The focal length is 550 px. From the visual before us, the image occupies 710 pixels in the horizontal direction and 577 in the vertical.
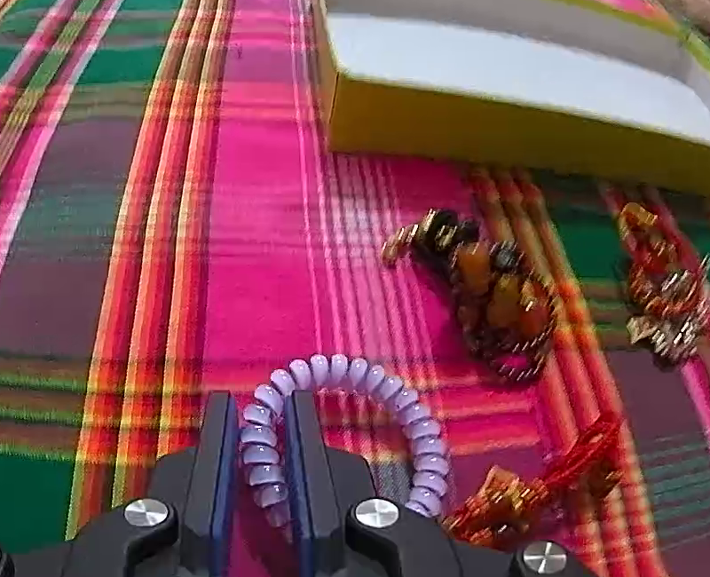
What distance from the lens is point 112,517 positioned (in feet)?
0.238

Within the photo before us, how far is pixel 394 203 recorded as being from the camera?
0.194 meters

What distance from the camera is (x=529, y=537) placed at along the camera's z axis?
0.129 meters

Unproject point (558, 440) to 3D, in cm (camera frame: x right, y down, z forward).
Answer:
(6.1, 4.4, 14.9)

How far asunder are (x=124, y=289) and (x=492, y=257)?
109mm

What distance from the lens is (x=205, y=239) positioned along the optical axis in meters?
0.169

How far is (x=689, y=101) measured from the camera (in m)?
0.311

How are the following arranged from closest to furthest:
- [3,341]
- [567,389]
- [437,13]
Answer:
1. [3,341]
2. [567,389]
3. [437,13]

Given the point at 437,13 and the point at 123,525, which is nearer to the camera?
the point at 123,525

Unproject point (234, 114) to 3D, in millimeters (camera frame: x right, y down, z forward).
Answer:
(-48, -71, 211)

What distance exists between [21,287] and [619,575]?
7.69 inches

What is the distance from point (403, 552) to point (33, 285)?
134 mm

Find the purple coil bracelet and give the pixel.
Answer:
[412,426]

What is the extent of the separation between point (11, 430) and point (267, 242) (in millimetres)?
97

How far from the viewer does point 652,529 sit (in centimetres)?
13.4

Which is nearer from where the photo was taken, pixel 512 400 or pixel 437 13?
pixel 512 400

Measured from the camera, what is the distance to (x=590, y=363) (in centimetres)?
16.8

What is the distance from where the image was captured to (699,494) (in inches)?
5.63
